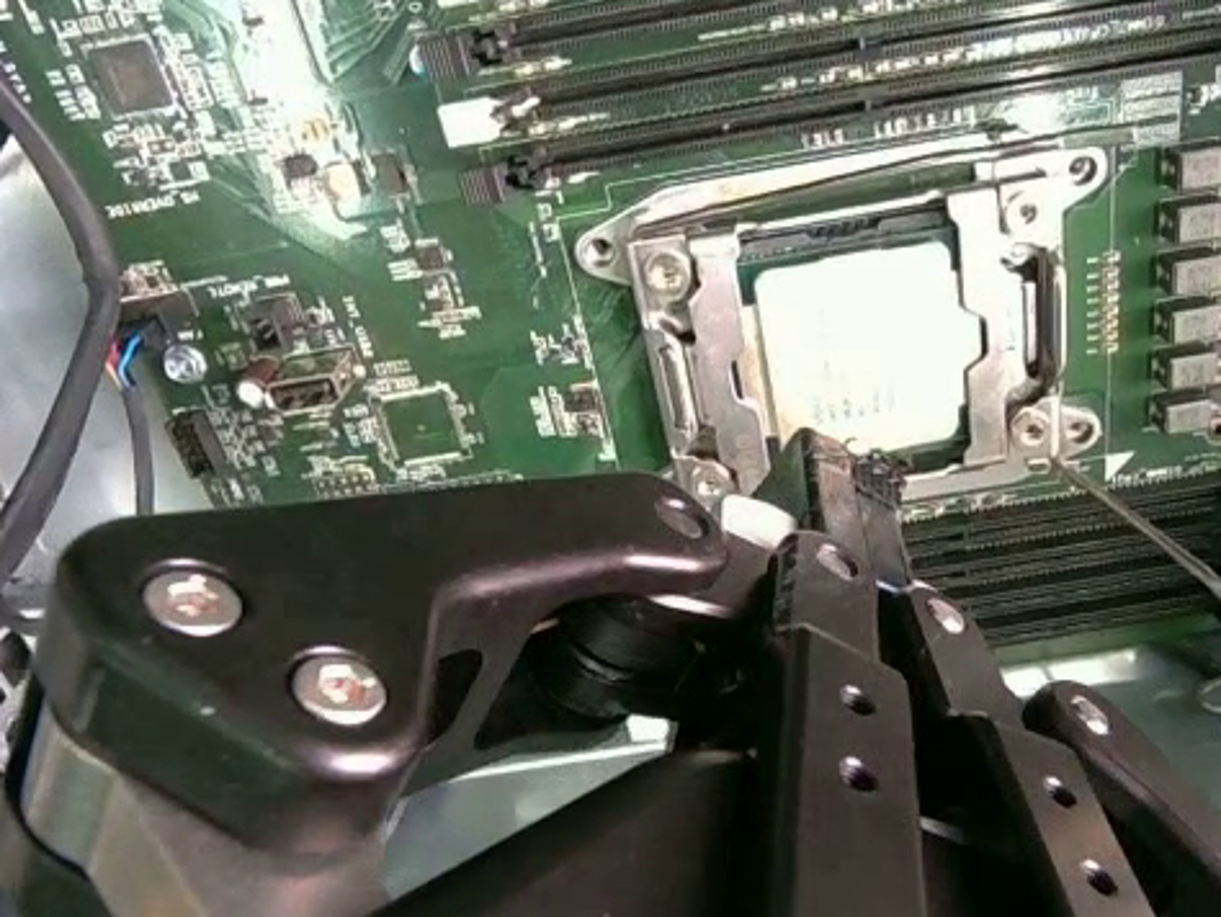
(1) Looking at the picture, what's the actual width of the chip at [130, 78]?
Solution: ~0.012 m
